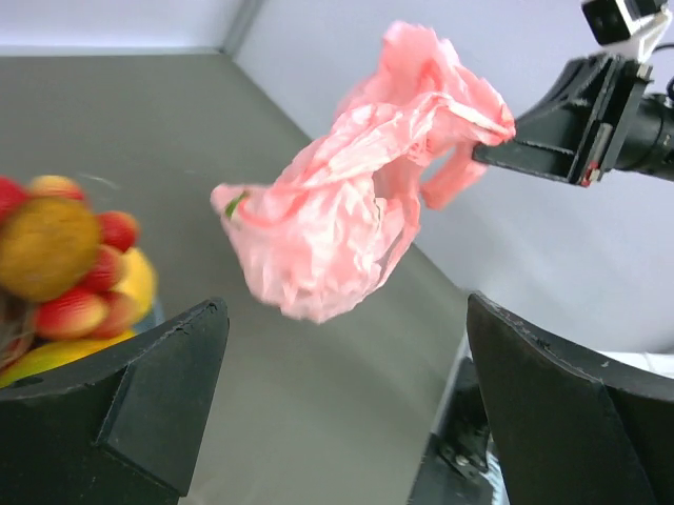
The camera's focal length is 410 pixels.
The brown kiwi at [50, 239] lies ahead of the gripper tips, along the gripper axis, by 7.8 centimetres.
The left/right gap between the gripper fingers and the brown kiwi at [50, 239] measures 17.4 centimetres left.
